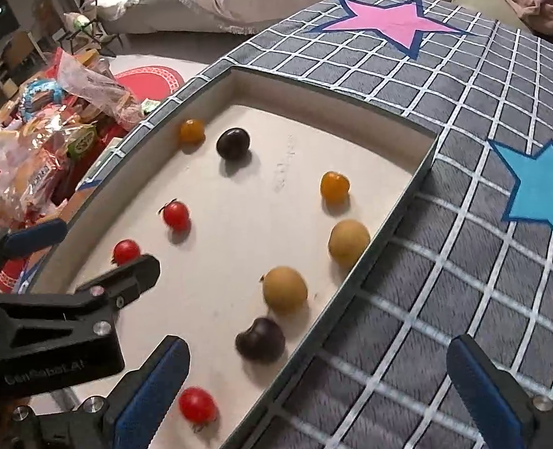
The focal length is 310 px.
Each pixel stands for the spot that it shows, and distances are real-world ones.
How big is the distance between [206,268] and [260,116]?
14.9cm

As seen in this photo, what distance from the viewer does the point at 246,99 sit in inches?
11.30

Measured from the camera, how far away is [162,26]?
1557 mm

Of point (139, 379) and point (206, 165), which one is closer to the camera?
point (139, 379)

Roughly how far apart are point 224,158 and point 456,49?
1.050ft

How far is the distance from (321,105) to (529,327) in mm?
230

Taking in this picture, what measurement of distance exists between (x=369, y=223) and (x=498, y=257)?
0.308ft

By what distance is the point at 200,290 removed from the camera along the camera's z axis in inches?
7.74

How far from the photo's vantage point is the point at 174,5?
4.240 feet

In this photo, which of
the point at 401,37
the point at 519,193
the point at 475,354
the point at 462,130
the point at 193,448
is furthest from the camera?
the point at 401,37

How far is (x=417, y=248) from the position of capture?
18.0 cm

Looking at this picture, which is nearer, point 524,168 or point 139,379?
point 139,379

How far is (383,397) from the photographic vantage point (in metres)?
0.142

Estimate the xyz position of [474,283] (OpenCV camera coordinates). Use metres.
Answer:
(0.124, 0.036, 0.161)

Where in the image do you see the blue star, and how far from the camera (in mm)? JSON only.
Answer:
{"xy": [548, 195], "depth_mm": 177}

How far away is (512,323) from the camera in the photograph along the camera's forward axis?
0.142 m

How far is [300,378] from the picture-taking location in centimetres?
15.9

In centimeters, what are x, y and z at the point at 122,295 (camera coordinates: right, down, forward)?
(-7.1, 3.0, 12.5)

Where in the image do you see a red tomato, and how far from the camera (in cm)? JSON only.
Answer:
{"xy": [197, 403], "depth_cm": 14.4}
